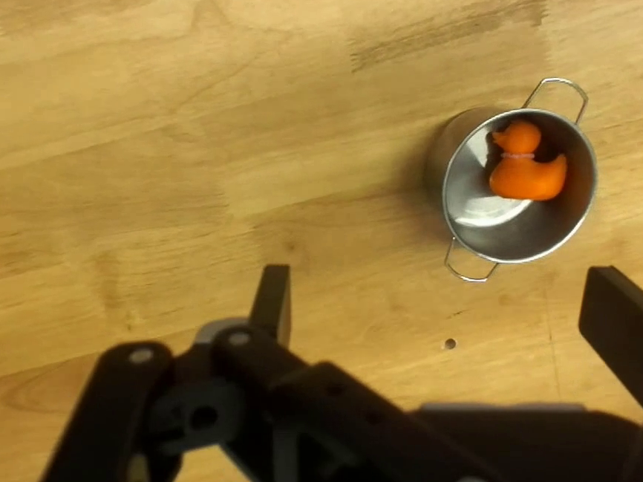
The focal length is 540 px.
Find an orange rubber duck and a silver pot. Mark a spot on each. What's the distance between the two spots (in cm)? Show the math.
Orange rubber duck: at (525, 179), depth ≈ 35.9 cm
Silver pot: at (511, 231), depth ≈ 38.1 cm
Gap across the image ≈ 3.4 cm
Depth gap = 38.1 - 35.9 = 2.2 cm
Straight-line distance = √(gap across the image² + depth gap²) = √(3.4² + 2.2²) = 4.0 cm
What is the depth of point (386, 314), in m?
0.425
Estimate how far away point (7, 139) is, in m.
0.381
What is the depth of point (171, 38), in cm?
36.4
